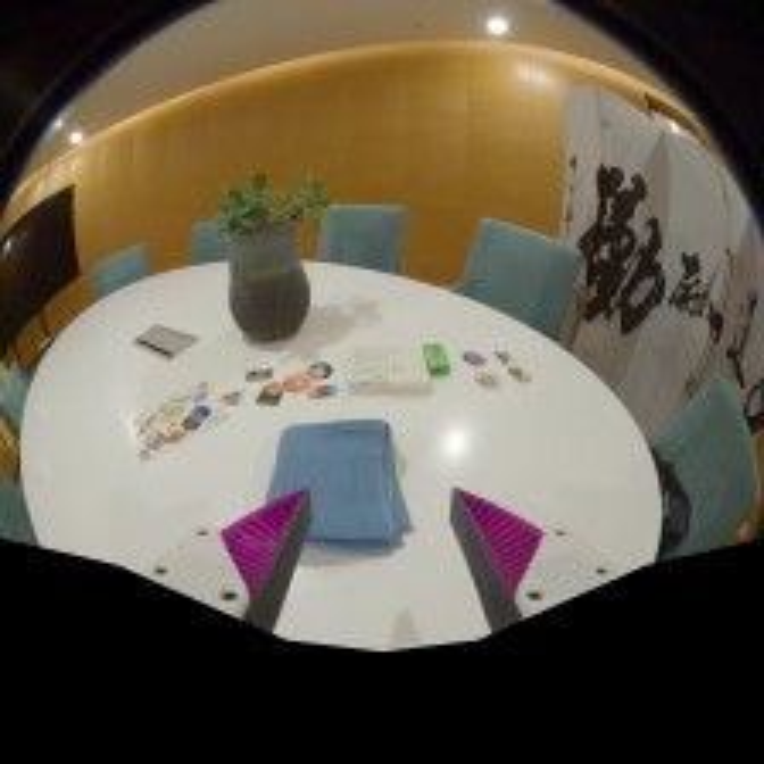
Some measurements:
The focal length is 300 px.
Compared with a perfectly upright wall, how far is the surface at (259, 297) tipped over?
12°
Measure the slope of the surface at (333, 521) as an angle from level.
3°
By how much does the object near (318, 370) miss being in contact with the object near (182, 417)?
14.7cm
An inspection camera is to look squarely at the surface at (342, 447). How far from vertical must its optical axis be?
23°
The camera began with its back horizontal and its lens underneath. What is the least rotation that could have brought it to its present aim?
51°
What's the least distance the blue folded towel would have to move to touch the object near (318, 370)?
18.6cm
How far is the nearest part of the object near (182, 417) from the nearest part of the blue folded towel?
16.7cm
